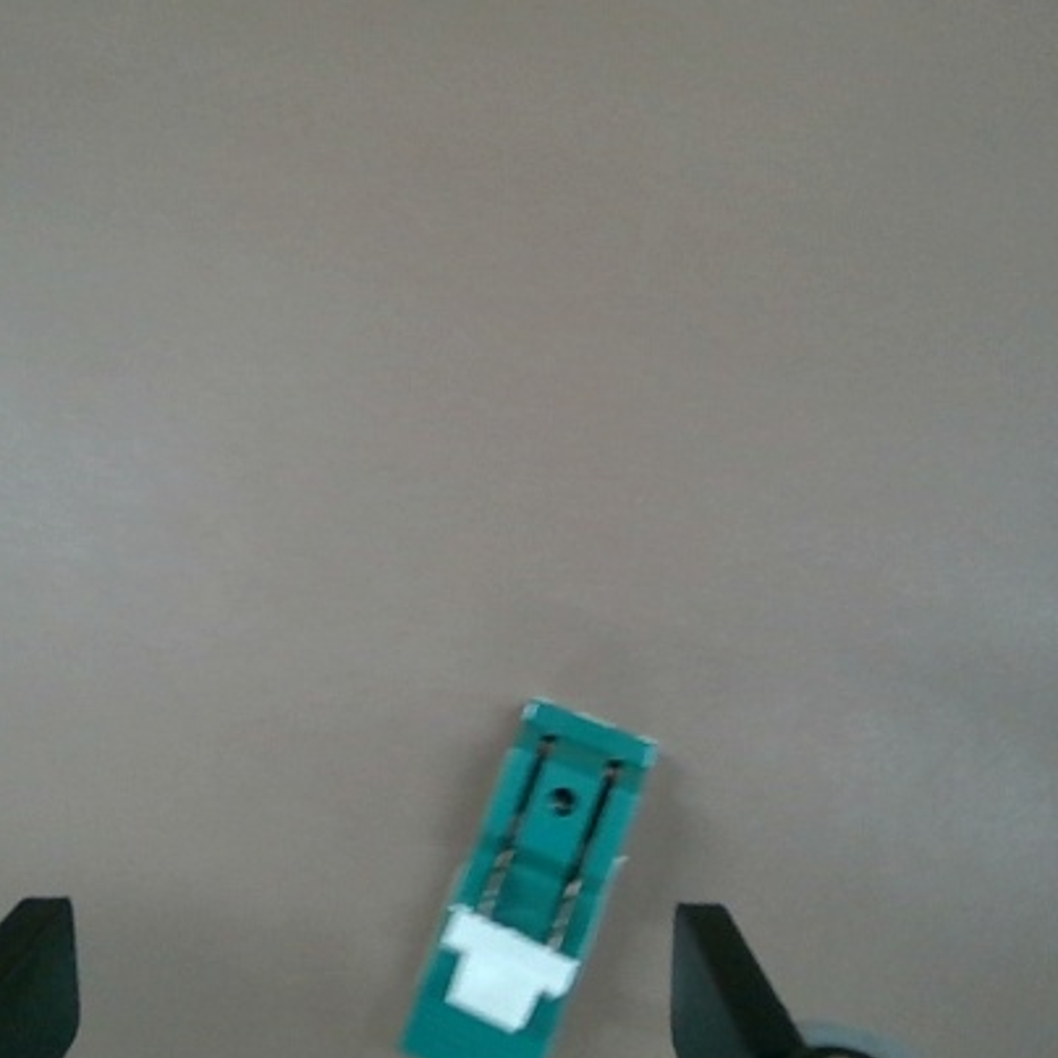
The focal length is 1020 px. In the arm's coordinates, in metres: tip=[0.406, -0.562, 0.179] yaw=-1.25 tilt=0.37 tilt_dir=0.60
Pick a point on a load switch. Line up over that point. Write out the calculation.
Load switch: at (532, 944)
Going straight down, the gripper lands at: (456, 910)
Offset right in the image ~ 0.022 m
Offset up in the image ~ -0.010 m
Image right, in the arm's axes = (cos(yaw), sin(yaw)) = (cos(-1.25), sin(-1.25)) = (0.315, -0.949)
Image up, in the arm's axes = (-sin(yaw), cos(yaw)) = (0.949, 0.315)
Move = offset right * image right + offset up * image up = 0.022 * (0.315, -0.949) + (-0.010) * (0.949, 0.315) = (-0.003, -0.024) m
Goal = tip + move = (0.406, -0.562) + (-0.003, -0.024) = (0.403, -0.586) m
Length of the move = sqrt((-0.003)**2 + (-0.024)**2) = 0.024 m
Lined up before moving (within 0.02 m)? 0.024 >= 0.02, so no
